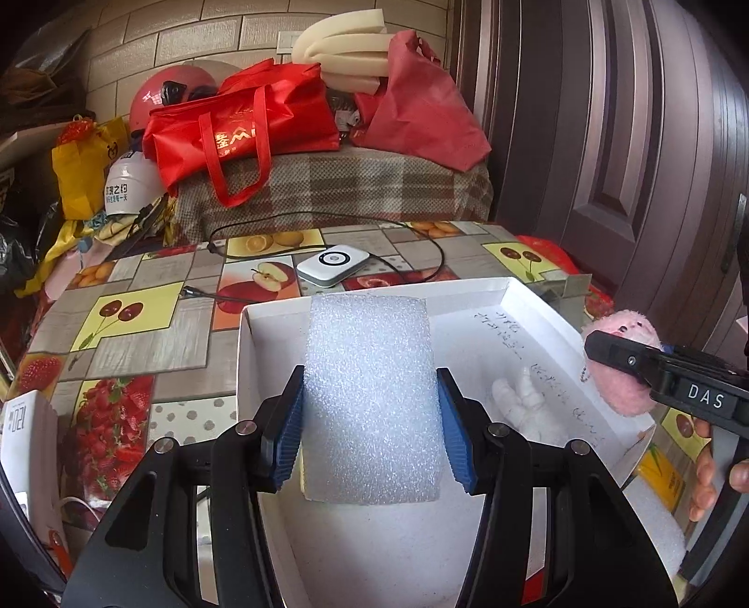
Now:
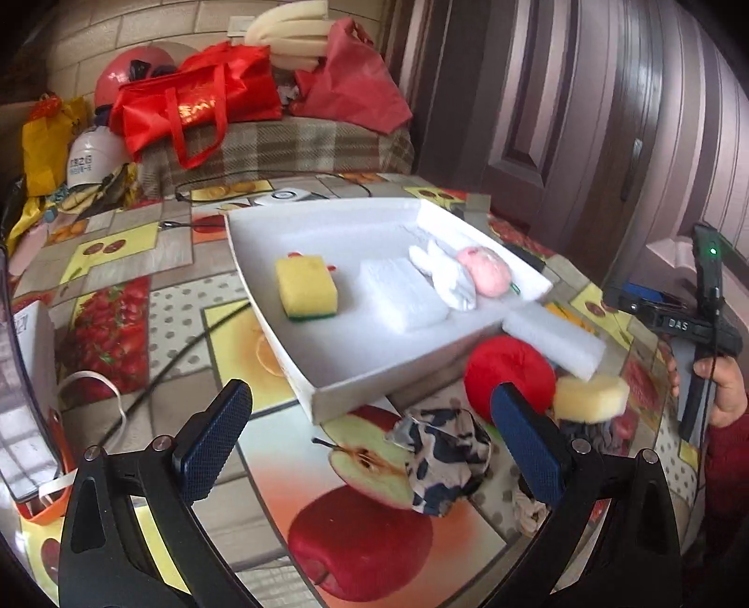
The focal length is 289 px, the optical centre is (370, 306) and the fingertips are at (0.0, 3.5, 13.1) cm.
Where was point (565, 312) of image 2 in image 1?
[659, 464]
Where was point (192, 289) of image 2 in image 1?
[199, 412]
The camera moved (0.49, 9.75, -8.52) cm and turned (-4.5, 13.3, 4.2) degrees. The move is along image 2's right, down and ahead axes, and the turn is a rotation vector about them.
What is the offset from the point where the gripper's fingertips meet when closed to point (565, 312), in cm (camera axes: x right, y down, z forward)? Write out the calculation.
Same point in image 1: (659, 464)
Lens distortion: too large to triangulate
Depth: about 26.7 cm
Right of the camera: about 21.6 cm
Down from the camera: about 0.7 cm
From the fingertips = (right, down, depth) - fingertips = (21.6, 0.7, 26.7) - (0.0, 3.5, 13.1) = (21.6, -2.8, 13.6) cm
If I closed now, would that point be between the fingertips? no
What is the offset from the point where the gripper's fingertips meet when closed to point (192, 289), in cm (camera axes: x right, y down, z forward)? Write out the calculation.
Same point in image 1: (199, 412)
Lens distortion: too large to triangulate
Depth: about 24.2 cm
Right of the camera: about -17.3 cm
Down from the camera: about -1.7 cm
From the fingertips = (right, down, depth) - fingertips = (-17.3, -1.7, 24.2) - (0.0, 3.5, 13.1) = (-17.3, -5.2, 11.1) cm
If I closed now, would that point be between the fingertips? no
